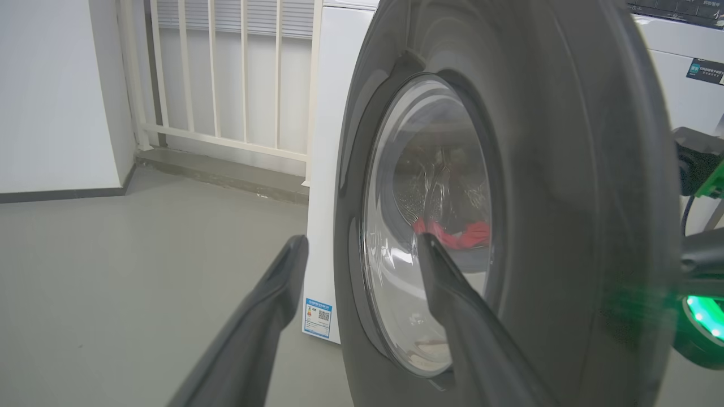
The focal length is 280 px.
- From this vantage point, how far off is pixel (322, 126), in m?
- 0.488 m
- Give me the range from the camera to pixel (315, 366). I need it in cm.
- 62.6 cm
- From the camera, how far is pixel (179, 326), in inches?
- 26.6 in
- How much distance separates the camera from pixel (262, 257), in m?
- 0.917 m
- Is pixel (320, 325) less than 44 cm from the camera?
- No
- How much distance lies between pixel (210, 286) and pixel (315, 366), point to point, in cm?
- 40.6 cm
